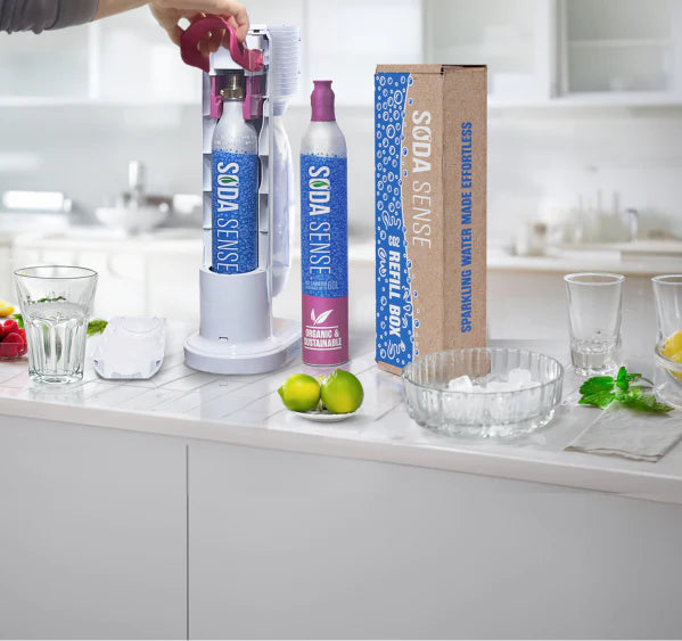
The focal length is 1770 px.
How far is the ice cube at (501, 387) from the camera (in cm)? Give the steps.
Opposite edges: (485, 387), (516, 386)
Actual size ~ 3.7 cm
Size in pixels = sqrt((516 - 485)**2 + (387 - 386)**2) = 31 px
Depth = focal length * actual size / size in pixels = 1770 * 3.7 / 31 = 211.3 cm
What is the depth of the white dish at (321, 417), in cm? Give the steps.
Opposite edges: (293, 414), (356, 414)
Actual size ~ 7.5 cm
Size in pixels = 356 - 293 = 63 px
Depth = focal length * actual size / size in pixels = 1770 * 7.5 / 63 = 210.7 cm
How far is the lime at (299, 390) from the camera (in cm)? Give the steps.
Opposite edges: (277, 392), (320, 392)
Actual size ~ 5.1 cm
Size in pixels = 320 - 277 = 43 px
Depth = focal length * actual size / size in pixels = 1770 * 5.1 / 43 = 209.9 cm
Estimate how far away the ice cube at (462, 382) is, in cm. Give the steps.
Opposite edges: (447, 386), (474, 386)
Actual size ~ 3.1 cm
Size in pixels = 474 - 447 = 27 px
Depth = focal length * actual size / size in pixels = 1770 * 3.1 / 27 = 203.2 cm
